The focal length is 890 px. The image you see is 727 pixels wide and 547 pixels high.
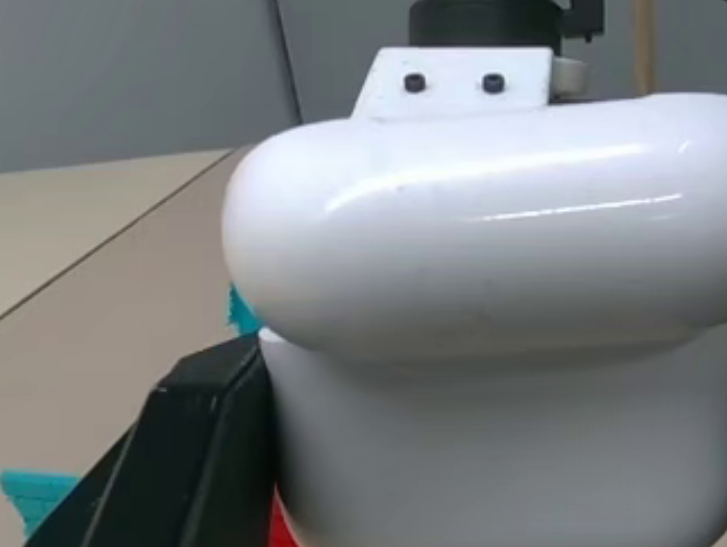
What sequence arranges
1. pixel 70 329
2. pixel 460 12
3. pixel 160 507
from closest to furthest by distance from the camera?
pixel 160 507, pixel 460 12, pixel 70 329

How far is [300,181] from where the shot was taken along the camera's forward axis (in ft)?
0.245

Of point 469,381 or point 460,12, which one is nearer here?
point 469,381

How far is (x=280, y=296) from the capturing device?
0.075 m

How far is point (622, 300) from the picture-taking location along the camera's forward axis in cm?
7.2

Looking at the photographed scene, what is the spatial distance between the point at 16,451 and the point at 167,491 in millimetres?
313

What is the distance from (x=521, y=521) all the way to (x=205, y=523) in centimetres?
3.4

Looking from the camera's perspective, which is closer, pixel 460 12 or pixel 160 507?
pixel 160 507

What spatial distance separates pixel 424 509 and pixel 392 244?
0.030 meters

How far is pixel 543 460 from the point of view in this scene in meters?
0.084

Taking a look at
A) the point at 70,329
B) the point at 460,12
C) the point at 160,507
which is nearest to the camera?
the point at 160,507

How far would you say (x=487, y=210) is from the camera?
7.2cm

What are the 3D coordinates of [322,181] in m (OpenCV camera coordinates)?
(-0.003, -0.008, 0.074)

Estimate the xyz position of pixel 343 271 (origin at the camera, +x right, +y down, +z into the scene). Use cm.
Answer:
(-0.2, 0.0, 7.3)

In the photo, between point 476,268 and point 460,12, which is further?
point 460,12

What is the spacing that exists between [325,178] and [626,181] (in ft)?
0.081

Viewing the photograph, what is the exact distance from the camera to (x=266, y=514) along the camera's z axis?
89mm

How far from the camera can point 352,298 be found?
7.3cm

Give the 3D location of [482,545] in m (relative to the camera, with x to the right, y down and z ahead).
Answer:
(0.012, 0.027, 0.087)

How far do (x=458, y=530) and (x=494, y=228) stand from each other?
33 mm

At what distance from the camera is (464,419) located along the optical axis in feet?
0.276

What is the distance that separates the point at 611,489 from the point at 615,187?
3.1 cm

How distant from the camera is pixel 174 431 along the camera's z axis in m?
0.076
